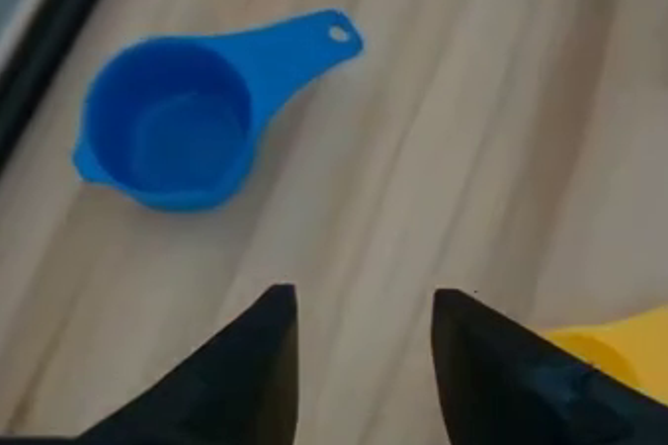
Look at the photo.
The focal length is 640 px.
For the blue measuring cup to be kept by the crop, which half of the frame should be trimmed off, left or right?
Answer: Right
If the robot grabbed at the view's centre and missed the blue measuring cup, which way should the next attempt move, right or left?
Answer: Left
